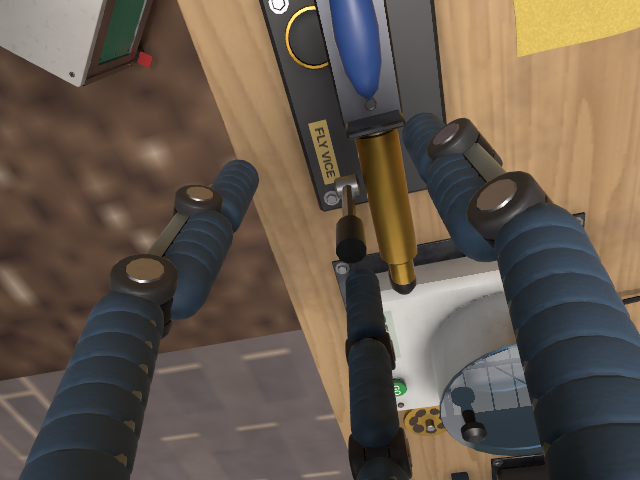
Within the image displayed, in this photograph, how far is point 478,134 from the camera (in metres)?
0.118

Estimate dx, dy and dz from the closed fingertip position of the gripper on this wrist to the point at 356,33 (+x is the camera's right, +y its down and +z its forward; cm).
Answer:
(0.9, -8.6, 2.7)

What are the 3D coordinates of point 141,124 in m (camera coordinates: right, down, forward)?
(-0.523, -0.338, 1.219)

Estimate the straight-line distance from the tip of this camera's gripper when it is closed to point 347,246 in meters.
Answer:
0.024

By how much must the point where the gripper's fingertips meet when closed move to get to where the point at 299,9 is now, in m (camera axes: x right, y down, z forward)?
(-0.024, -0.164, 0.147)

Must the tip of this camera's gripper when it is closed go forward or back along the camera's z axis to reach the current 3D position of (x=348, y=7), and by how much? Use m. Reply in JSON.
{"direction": "forward", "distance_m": 0.022}

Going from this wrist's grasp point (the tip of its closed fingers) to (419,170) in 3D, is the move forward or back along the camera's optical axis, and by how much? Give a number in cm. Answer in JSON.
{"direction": "back", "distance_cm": 3.6}

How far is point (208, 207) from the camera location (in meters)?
0.129

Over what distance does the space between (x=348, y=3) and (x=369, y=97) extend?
44 millimetres

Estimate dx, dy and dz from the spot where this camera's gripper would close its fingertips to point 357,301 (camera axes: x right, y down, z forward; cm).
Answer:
(0.7, 3.6, 0.9)

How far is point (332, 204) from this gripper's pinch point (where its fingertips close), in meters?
0.241

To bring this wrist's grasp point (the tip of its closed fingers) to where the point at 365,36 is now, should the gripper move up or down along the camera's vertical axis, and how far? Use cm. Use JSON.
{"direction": "up", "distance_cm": 8.5}

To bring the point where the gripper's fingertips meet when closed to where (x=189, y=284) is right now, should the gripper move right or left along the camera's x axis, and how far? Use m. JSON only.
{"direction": "left", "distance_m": 0.040}

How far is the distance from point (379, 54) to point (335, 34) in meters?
0.023

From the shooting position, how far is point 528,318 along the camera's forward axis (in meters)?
0.063

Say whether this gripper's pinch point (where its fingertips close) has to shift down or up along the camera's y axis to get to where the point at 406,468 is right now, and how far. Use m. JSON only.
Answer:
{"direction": "down", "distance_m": 0.078}

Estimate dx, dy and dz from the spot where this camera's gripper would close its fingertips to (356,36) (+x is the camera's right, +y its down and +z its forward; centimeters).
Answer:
(0.9, -8.5, 2.8)

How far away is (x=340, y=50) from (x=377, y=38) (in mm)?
18

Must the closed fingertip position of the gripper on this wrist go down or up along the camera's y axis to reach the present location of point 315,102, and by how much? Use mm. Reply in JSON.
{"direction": "up", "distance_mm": 108}

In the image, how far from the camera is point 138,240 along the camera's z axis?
4.701 feet
